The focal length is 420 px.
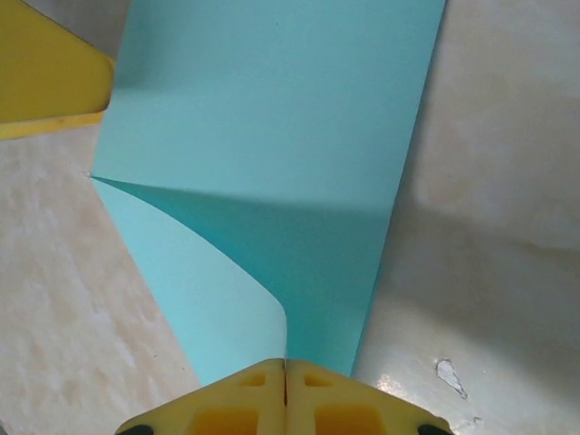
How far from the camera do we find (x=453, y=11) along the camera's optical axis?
0.122m

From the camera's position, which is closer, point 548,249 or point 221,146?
point 548,249

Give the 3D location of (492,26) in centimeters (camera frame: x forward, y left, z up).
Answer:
(11.7, -5.7, 5.3)

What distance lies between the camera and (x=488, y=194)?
119 millimetres

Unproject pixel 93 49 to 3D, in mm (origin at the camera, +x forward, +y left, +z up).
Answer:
(114, 54, 47)

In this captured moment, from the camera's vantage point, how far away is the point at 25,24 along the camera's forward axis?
98 millimetres

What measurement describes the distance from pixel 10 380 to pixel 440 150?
27.1cm

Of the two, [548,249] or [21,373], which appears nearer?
[548,249]

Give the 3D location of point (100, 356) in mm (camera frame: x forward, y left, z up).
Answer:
(202, 94, -69)

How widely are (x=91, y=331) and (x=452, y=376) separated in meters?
0.169

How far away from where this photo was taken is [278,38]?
141mm

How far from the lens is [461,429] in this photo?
0.124 meters

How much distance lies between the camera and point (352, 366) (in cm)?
14.0

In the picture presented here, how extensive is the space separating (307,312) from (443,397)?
4.9 centimetres

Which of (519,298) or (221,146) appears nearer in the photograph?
(519,298)

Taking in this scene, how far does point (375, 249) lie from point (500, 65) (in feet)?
0.208

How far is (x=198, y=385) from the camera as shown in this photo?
172mm

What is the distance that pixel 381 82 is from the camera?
0.428 ft

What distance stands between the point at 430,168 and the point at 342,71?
42 mm

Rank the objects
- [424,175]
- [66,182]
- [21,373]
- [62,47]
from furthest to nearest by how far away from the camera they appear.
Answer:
[21,373] → [66,182] → [424,175] → [62,47]

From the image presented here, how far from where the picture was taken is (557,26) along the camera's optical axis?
110 millimetres

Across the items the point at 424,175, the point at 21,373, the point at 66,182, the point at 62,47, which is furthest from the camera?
the point at 21,373
